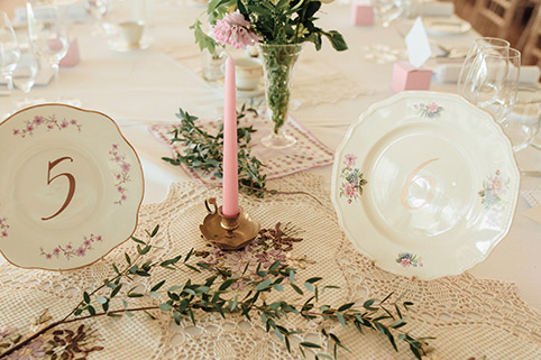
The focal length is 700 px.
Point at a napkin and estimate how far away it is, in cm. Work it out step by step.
Pixel: (457, 67)
Edges: (436, 71), (540, 75)
Size in pixels = sqrt((540 - 436)**2 + (75 - 71)**2) = 104 px
True size ~ 21.6 cm
Depth = focal length * true size / size in pixels = 700 * 21.6 / 104 = 145.4 cm
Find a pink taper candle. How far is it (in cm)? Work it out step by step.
Pixel: (230, 145)
Edges: (229, 56), (230, 215)
Size in pixels = sqrt((230 - 229)**2 + (215 - 56)**2) = 159 px
True size ~ 20.7 cm
Depth = focal length * true size / size in pixels = 700 * 20.7 / 159 = 91.1 cm
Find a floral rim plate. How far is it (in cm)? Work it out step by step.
Pixel: (425, 184)
Edges: (376, 103), (475, 262)
Size in pixels = sqrt((475 - 376)**2 + (262 - 103)**2) = 187 px
True size ~ 24.7 cm
Depth = focal length * true size / size in pixels = 700 * 24.7 / 187 = 92.5 cm
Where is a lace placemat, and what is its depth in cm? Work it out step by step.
Pixel: (265, 154)
Edges: (150, 131), (332, 154)
Size in pixels = sqrt((332 - 150)**2 + (154 - 131)**2) = 183 px
True size ~ 31.7 cm
Depth = focal length * true size / size in pixels = 700 * 31.7 / 183 = 121.3 cm
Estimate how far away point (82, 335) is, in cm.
84.0
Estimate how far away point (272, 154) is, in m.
1.207
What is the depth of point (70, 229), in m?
0.926
